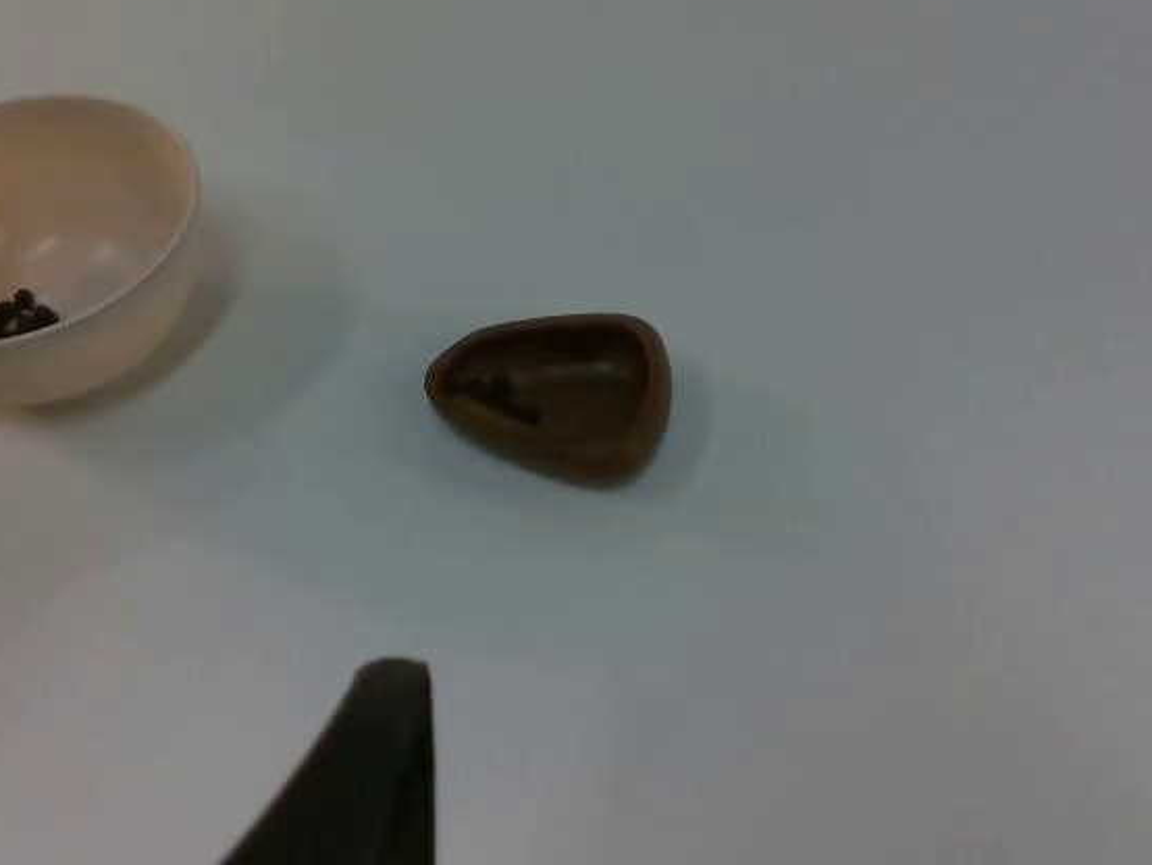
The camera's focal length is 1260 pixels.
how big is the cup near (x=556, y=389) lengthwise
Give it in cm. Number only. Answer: 9.2
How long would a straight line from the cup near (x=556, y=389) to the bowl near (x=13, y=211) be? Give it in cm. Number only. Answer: 25.5
